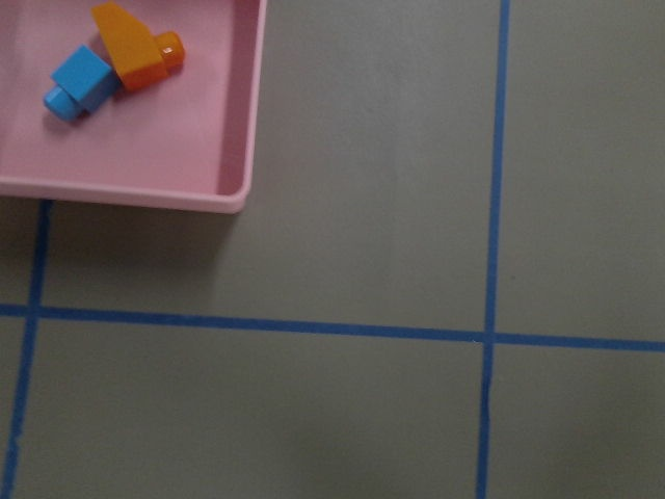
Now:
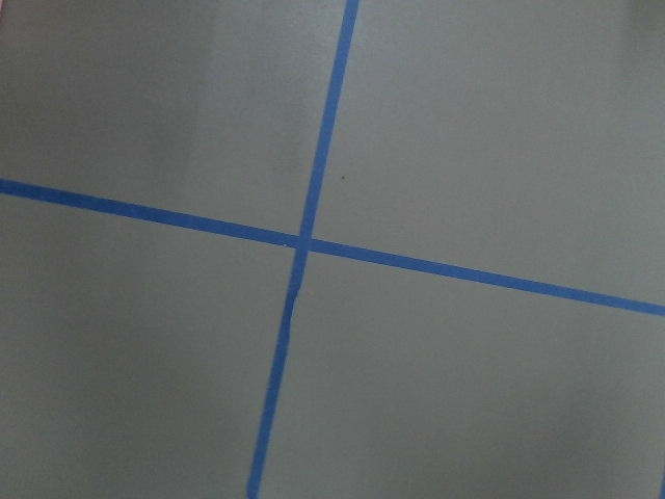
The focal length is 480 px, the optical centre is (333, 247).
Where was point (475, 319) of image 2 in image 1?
[645, 385]
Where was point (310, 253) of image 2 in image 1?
[494, 345]
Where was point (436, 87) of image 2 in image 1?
[577, 189]
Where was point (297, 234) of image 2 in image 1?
[483, 330]
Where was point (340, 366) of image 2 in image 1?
[535, 441]
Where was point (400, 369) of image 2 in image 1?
[587, 438]
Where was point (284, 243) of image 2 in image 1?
[474, 340]
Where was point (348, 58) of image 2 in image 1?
[502, 178]
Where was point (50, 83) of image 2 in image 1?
[283, 239]
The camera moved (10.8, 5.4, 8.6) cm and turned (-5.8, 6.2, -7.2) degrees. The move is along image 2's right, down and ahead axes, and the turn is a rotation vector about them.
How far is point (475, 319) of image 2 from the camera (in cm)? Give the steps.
Match in image 1: (645, 385)
Lens distortion: small
Corrected for the turn = (645, 385) rotated by (5.8, -6.2, 7.2) degrees = (554, 359)
Disparity in x = 554 - 475 = 79 px
Pixels from centre = 554 - 333 = 221 px
Depth = (focal length * move right - pixels from centre * move ahead) / disparity = (480 * 10.8 - 221 * 8.6) / 79 = (5184 - 1900.6) / 79 = 3283.4 / 79 = 41.6 cm
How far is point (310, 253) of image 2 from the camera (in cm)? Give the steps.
Match in image 1: (494, 345)
Lens distortion: small
Corrected for the turn = (494, 345) rotated by (5.8, -6.2, 7.2) degrees = (426, 309)
Disparity in x = 426 - 310 = 116 px
Pixels from centre = 426 - 333 = 93 px
Depth = (focal length * move right - pixels from centre * move ahead) / disparity = (480 * 10.8 - 93 * 8.6) / 116 = (5184 - 799.8) / 116 = 4384.2 / 116 = 37.8 cm
